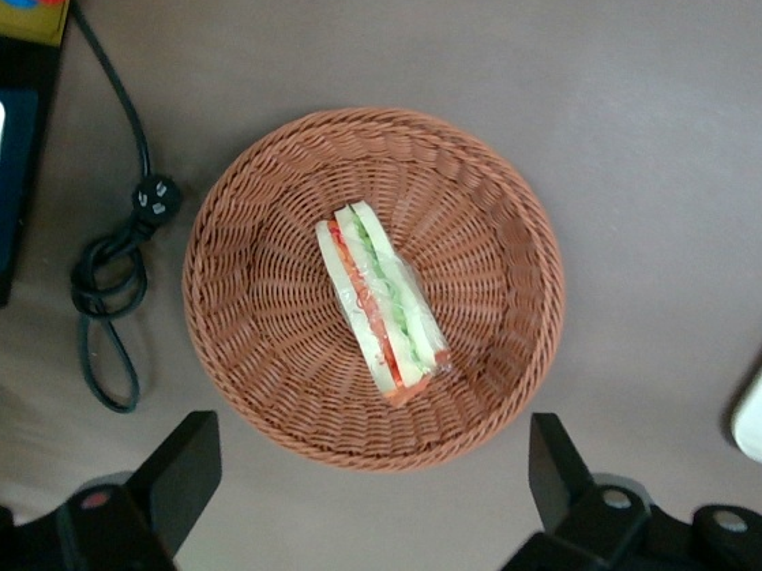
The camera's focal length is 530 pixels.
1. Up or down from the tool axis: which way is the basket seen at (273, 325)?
Down
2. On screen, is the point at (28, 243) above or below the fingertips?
Above
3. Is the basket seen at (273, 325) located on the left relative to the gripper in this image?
Yes
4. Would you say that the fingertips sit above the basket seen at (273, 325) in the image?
No
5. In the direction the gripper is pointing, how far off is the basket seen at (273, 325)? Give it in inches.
11.3in
